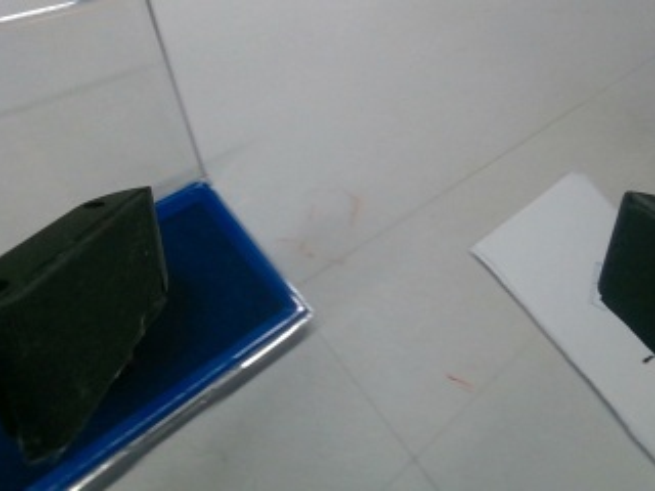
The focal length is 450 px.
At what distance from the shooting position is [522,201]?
26.6 centimetres

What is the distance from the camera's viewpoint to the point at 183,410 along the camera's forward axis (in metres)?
0.171

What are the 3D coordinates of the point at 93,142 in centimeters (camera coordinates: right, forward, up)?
(-12.0, 23.5, 5.3)

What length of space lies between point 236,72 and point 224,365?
0.183 metres

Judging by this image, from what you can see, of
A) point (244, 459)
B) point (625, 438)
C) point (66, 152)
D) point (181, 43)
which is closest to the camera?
point (244, 459)

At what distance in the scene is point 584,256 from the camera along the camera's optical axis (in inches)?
9.93

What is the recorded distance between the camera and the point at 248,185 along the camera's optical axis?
0.781ft

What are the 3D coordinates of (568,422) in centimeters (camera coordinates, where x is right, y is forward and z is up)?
(11.5, 20.4, -8.4)

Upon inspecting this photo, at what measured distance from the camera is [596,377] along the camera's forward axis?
21.7 cm

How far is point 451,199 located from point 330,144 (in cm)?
7.8

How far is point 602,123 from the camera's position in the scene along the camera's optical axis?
31.6 centimetres

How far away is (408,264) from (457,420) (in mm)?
79

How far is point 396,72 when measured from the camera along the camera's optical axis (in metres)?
0.302

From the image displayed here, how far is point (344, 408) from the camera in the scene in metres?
0.191

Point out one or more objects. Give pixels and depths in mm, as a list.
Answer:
- blue box (226,297): 191 mm

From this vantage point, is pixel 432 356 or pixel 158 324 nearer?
pixel 158 324

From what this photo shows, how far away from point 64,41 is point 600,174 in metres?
0.344

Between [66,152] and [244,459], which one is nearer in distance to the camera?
[244,459]
